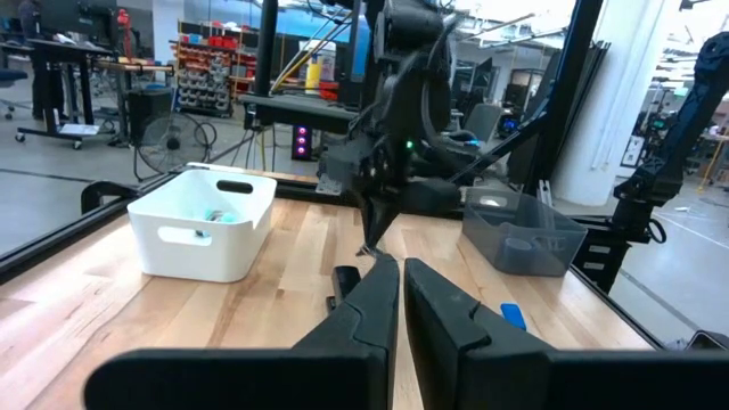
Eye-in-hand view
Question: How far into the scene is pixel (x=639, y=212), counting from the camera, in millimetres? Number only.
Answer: 784

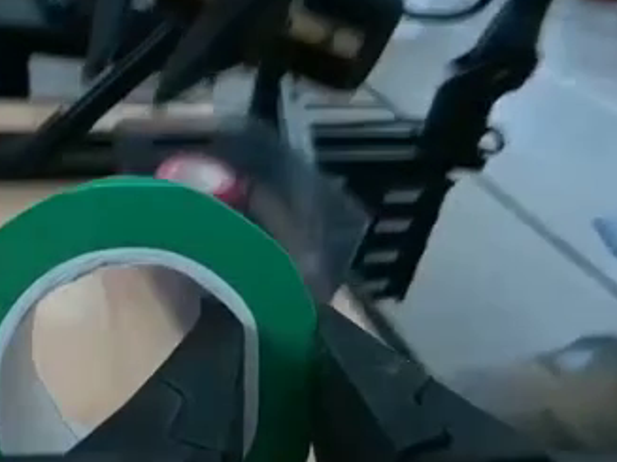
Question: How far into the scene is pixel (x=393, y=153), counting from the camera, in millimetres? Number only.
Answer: 709

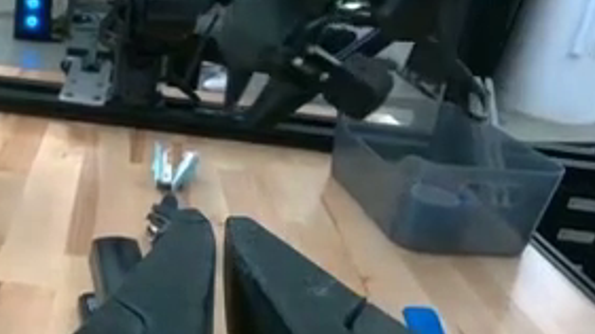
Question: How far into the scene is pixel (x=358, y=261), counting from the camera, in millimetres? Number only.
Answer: 573

